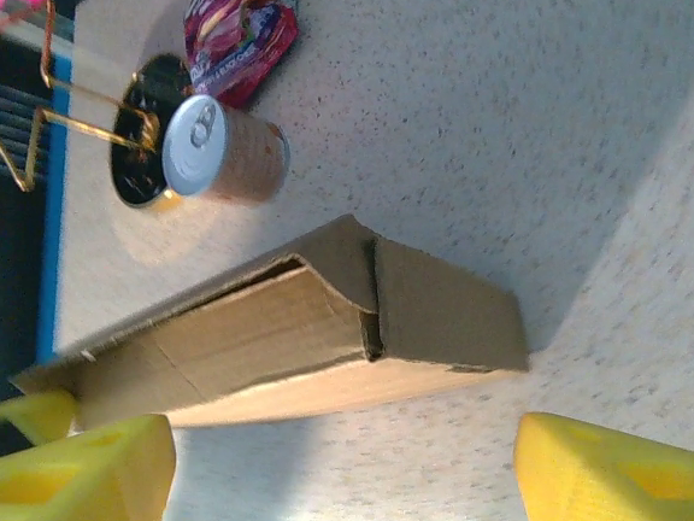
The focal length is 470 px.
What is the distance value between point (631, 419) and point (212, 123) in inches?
12.09

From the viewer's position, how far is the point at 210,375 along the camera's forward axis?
0.18 m

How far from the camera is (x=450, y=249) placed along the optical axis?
28.4 cm

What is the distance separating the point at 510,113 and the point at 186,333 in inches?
8.27

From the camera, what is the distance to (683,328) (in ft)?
0.70

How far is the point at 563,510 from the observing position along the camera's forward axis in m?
0.08

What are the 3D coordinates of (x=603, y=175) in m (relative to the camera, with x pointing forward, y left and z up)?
(0.238, -0.129, 0.043)

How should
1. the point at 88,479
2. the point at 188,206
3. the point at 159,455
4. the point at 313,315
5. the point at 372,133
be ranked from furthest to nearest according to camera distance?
1. the point at 188,206
2. the point at 372,133
3. the point at 313,315
4. the point at 159,455
5. the point at 88,479

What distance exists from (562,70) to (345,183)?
0.15 meters

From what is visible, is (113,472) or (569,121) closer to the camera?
(113,472)

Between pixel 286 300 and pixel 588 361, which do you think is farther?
pixel 588 361

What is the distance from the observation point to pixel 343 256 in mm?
139

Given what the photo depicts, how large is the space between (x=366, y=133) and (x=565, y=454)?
0.28 meters

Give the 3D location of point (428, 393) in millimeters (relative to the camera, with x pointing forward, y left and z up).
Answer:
(273, -47, -77)

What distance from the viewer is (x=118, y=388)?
0.733 ft

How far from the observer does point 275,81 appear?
0.39 m

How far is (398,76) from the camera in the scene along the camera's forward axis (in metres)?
0.32

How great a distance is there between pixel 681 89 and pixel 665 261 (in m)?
0.08

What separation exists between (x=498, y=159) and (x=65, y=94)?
0.65 metres

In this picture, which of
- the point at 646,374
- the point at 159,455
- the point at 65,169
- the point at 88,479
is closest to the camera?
the point at 88,479

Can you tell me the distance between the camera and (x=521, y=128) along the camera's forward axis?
0.27m

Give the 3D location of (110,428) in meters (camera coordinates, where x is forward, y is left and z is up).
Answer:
(0.084, 0.043, -0.031)

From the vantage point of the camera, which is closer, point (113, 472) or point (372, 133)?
point (113, 472)
